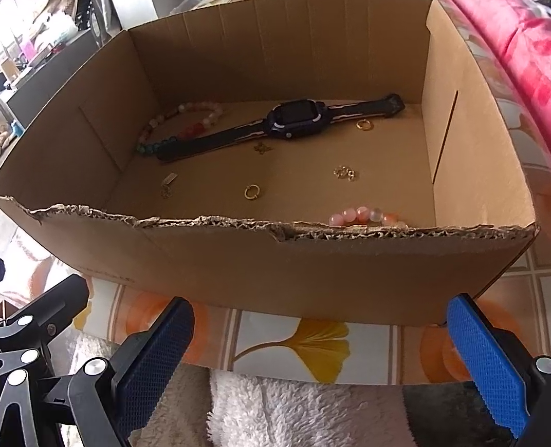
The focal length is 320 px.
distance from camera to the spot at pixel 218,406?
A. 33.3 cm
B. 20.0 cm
B.
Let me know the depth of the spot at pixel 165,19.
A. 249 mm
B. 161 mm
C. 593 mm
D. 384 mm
A.
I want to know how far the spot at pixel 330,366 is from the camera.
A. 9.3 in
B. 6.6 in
B.
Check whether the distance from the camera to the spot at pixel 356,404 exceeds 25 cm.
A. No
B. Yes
A.
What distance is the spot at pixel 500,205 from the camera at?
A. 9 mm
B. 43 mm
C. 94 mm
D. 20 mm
C.
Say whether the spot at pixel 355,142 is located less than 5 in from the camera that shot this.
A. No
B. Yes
A.
